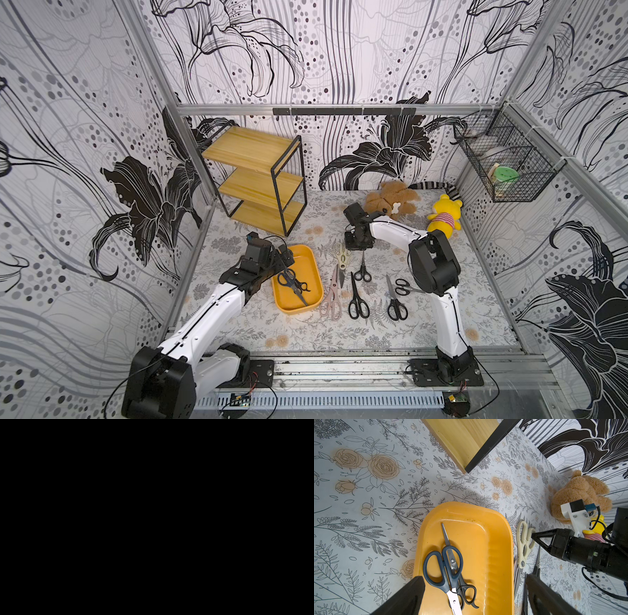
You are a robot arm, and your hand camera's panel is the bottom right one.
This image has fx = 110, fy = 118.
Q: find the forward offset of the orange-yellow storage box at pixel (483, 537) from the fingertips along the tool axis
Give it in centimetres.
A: 14.3
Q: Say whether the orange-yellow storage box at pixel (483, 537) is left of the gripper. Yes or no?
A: No.
